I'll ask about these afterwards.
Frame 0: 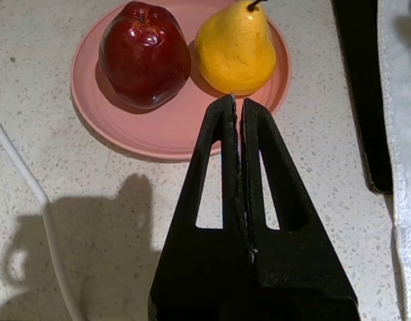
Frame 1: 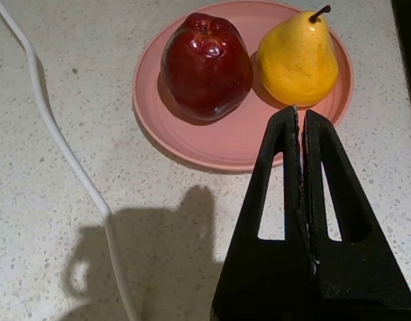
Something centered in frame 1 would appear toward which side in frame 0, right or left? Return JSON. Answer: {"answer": "left"}
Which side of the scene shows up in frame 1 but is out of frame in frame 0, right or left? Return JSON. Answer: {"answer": "left"}
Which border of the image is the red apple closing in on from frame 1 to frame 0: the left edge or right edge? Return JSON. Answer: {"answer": "left edge"}
